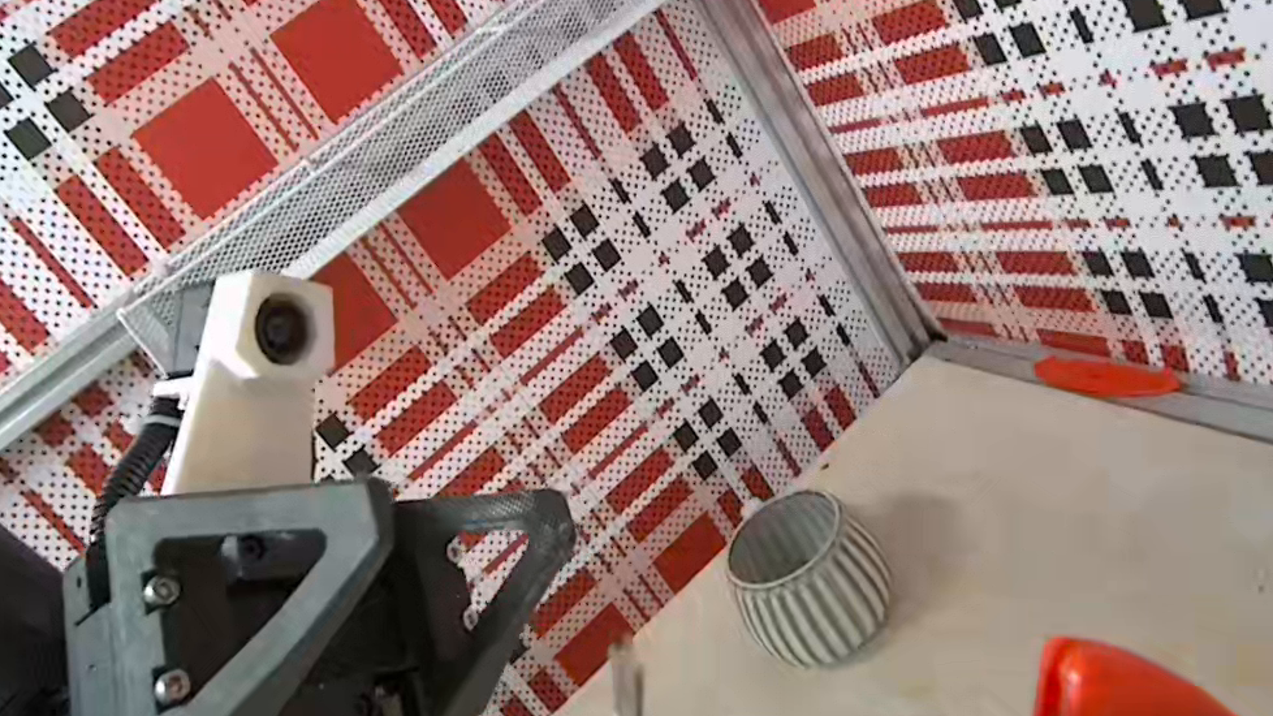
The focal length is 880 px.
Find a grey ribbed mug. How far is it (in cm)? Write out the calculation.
Position in the image: (789, 616)
Endpoints: (768, 504), (848, 656)
Size in pixels = √((848 - 768)² + (656 - 504)²) = 172 px
Physical size ≈ 10.9 cm
Depth = focal length × physical size / size in pixels = 880 × 10.9 / 172 = 55.8 cm
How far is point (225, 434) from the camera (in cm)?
26.5
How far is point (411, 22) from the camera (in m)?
0.68
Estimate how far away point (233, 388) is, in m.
0.27
